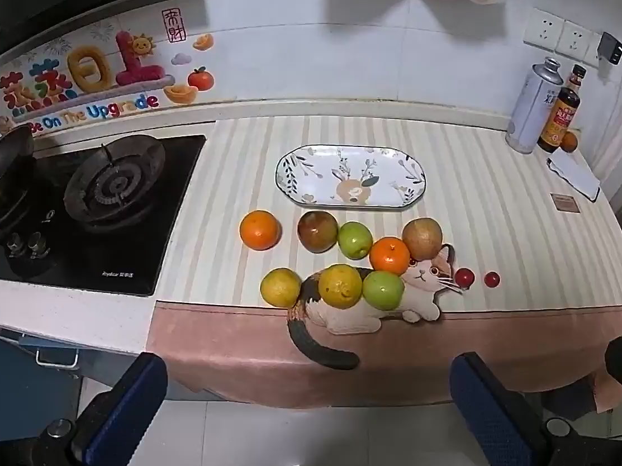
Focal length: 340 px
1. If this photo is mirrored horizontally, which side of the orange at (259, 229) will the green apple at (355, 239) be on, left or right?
left
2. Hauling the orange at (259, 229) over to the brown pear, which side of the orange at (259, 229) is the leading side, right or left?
right
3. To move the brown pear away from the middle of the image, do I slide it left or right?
right
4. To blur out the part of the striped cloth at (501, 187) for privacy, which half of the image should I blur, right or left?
right
